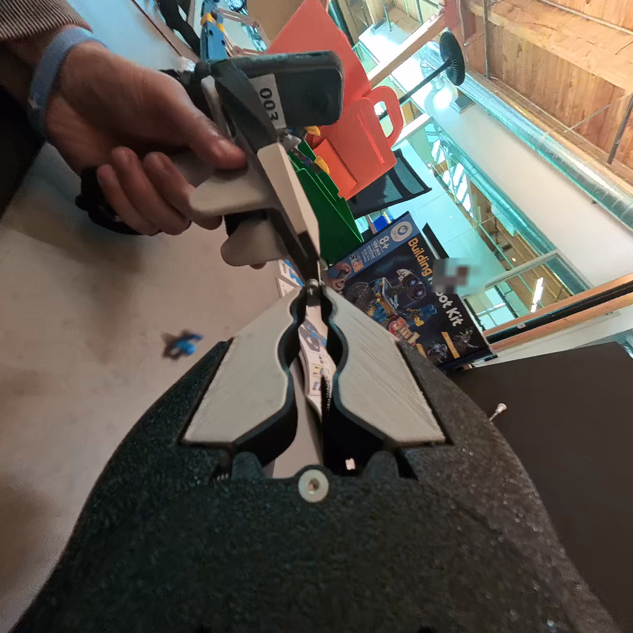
camera to point (480, 334) longer than camera to point (5, 285)? Return a boolean.
Answer:
true
Point (503, 42) is less than 300 centimetres from camera, true? Return a boolean.
Answer:
false
How far is point (317, 201) from where the picture was taken?
Answer:
approx. 51.8 centimetres
What is the distance between the camera and point (620, 617)?
Answer:
approx. 27.1 centimetres
Is point (611, 463) further away from the camera than point (516, 560)? Return a boolean.
Answer:
true
Any idea how far point (5, 285) is from point (317, 201)?
Answer:
approx. 46.1 centimetres
